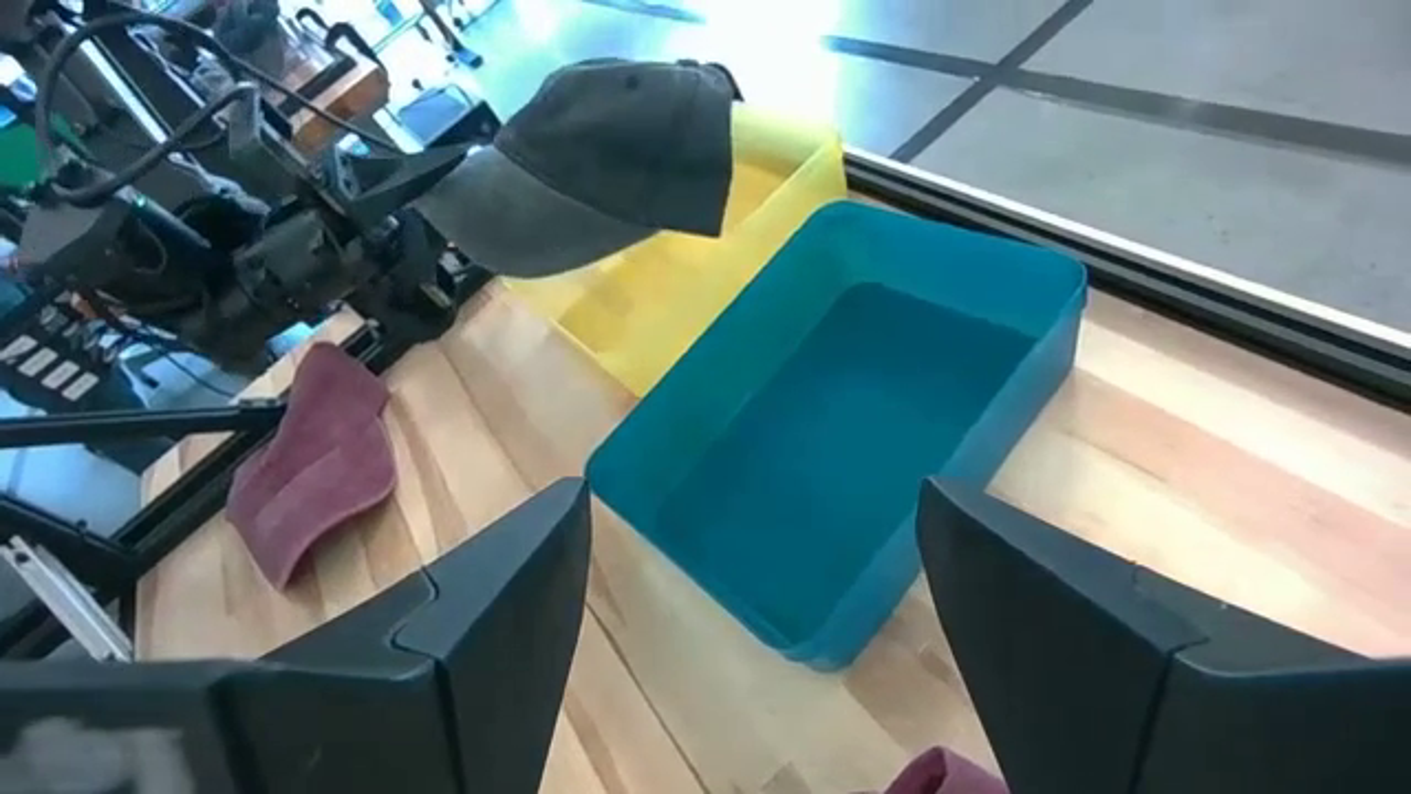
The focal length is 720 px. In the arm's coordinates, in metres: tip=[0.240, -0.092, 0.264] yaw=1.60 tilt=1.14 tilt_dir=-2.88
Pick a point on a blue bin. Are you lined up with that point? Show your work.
Blue bin: at (869, 378)
Where the gripper would land if lowered straight down: below the picture
Offset right in the picture ≈ -0.026 m
Offset up in the picture ≈ 0.261 m
Picture right, in the arm's axes = (cos(yaw), sin(yaw)) = (cos(1.60), sin(1.60)) = (-0.029, 1.000)
Picture up, in the arm's axes = (-sin(yaw), cos(yaw)) = (-1.000, -0.029)
Move = offset right * picture right + offset up * picture up = -0.026 * (-0.029, 1.000) + 0.261 * (-1.000, -0.029) = (-0.260, -0.034) m
Goal = tip + move = (0.240, -0.092) + (-0.260, -0.034) = (-0.020, -0.126) m
Distance to move = sqrt((-0.260)^2 + (-0.034)^2) = 0.262 m
Lined up (within 0.02 m)? 0.262 >= 0.02, so no
